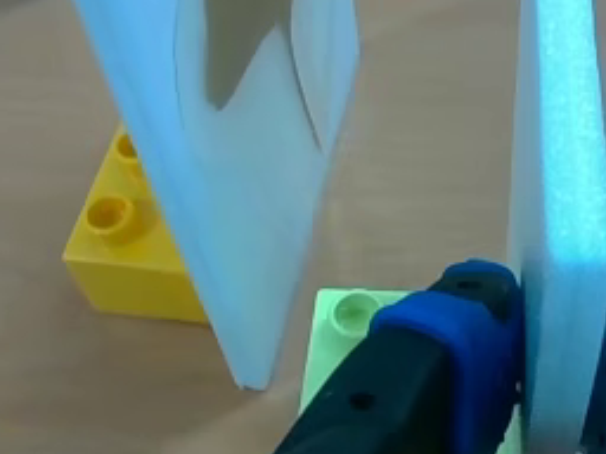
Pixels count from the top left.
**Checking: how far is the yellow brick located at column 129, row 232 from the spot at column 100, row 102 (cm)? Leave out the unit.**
5.7

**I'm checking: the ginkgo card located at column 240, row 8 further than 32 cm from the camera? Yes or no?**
no

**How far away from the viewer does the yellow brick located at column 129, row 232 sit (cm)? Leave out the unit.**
16.7

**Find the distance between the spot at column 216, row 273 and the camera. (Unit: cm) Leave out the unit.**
14.2

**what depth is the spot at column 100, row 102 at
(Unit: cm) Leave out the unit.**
21.5

